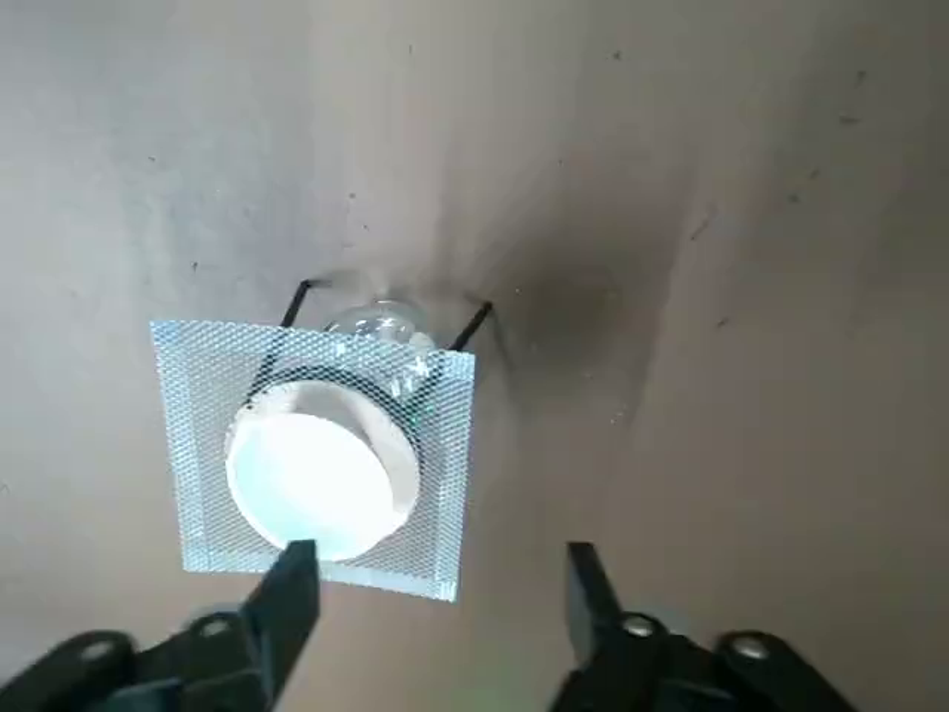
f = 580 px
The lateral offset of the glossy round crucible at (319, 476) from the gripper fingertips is 5.4 cm left.
